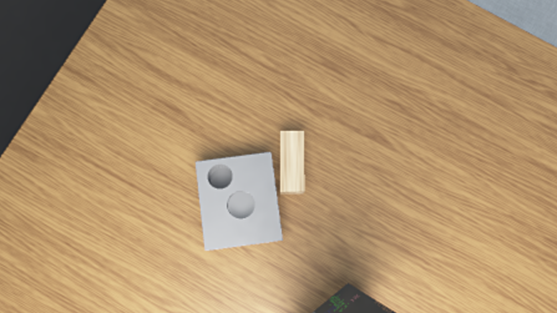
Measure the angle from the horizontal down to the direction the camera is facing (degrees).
79°
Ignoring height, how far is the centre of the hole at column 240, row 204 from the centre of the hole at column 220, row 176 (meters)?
0.03m
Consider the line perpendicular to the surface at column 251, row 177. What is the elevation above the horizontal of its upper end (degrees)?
90°
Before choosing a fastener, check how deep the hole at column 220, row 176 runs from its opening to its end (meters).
0.02m
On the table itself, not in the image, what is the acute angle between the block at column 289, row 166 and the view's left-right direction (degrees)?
90°
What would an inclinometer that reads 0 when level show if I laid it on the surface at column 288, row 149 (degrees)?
0°
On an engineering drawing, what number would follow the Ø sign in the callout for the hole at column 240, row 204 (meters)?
0.03m
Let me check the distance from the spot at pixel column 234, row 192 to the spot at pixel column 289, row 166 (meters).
0.06m
